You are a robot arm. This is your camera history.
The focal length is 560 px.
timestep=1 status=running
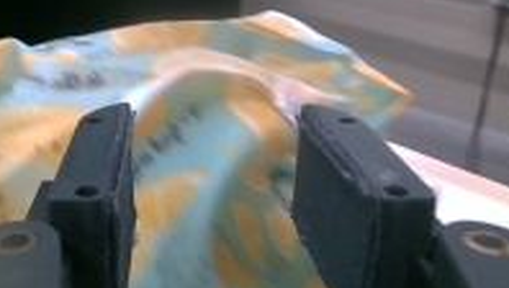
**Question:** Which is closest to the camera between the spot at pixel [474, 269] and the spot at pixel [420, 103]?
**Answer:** spot at pixel [474, 269]

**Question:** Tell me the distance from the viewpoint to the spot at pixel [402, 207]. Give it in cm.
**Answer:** 8.1

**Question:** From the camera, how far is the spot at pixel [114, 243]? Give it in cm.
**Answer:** 7.9

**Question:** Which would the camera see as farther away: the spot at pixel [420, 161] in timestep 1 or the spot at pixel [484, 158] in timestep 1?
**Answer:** spot at pixel [484, 158] in timestep 1

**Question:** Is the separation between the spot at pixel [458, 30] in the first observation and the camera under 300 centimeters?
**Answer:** yes

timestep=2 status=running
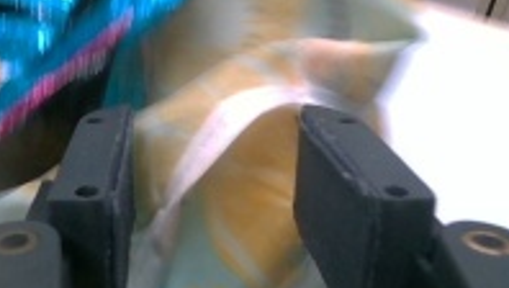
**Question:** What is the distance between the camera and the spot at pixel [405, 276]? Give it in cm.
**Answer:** 8.0

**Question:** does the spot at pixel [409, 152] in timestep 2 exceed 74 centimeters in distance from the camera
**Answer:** no

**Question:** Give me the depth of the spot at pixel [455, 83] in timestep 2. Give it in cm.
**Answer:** 45.2

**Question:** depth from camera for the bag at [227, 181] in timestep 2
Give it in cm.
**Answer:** 14.0

